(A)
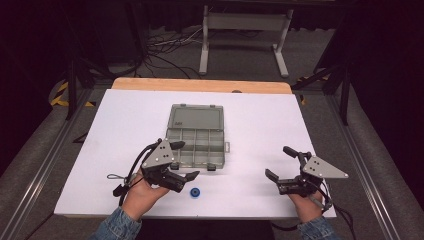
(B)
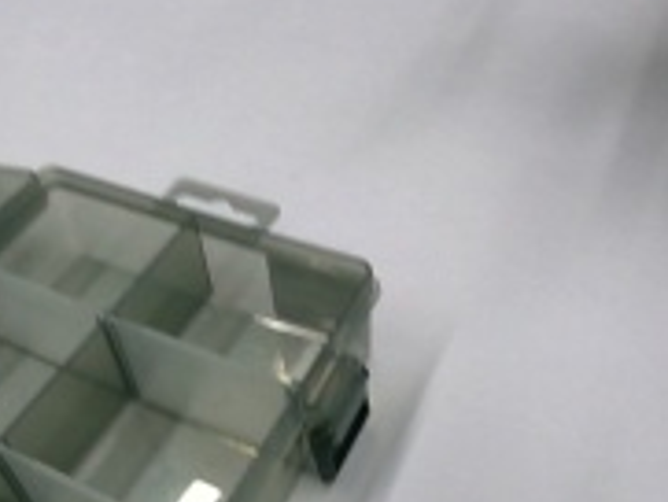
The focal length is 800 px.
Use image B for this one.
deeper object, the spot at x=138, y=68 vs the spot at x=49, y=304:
The spot at x=138, y=68
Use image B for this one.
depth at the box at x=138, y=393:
0.254 m
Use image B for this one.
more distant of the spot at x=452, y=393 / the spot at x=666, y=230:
The spot at x=666, y=230
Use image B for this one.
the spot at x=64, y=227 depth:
0.295 m
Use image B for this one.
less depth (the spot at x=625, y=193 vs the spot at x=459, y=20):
The spot at x=625, y=193
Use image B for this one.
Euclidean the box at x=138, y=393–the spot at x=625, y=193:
0.201 m
